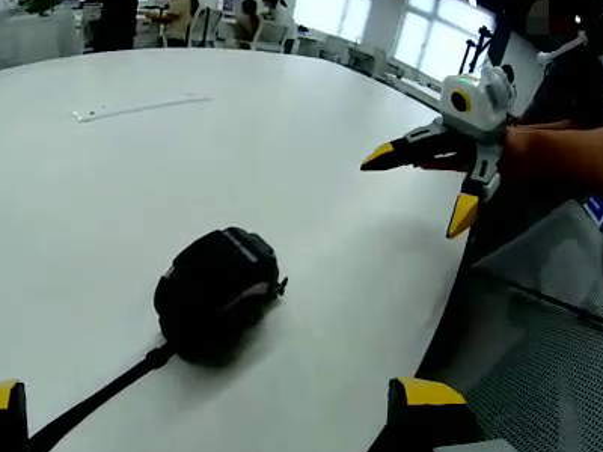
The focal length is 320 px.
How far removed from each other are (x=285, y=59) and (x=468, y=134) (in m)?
1.147

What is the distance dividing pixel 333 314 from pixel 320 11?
6866 millimetres

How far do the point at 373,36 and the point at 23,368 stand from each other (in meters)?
6.367

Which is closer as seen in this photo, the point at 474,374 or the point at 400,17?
the point at 474,374

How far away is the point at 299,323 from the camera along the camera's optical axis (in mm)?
263

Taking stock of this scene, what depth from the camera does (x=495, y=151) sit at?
0.303m

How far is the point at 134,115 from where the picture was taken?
1.536 feet

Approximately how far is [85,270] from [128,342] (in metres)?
0.081

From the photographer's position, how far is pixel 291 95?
0.789 metres

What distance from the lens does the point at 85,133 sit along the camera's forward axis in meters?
0.384

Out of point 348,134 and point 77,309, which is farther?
point 348,134

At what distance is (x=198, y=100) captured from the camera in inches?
23.14

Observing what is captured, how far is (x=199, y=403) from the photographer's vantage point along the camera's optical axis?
0.184 m

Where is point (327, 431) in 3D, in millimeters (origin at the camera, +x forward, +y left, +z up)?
(197, -27, -146)

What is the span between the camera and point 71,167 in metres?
0.315

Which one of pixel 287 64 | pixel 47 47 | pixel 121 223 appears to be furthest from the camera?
pixel 287 64

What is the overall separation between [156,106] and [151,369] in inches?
19.23

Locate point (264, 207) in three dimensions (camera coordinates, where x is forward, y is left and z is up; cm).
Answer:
(37.1, 4.3, 2.2)

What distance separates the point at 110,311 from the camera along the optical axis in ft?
0.681

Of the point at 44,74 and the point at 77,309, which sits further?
the point at 44,74

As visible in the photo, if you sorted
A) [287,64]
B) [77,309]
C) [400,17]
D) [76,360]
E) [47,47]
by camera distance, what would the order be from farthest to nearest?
[400,17] > [287,64] > [47,47] > [77,309] > [76,360]

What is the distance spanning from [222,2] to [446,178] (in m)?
6.009

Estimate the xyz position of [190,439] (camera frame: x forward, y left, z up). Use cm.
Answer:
(16.2, 6.2, -13.7)
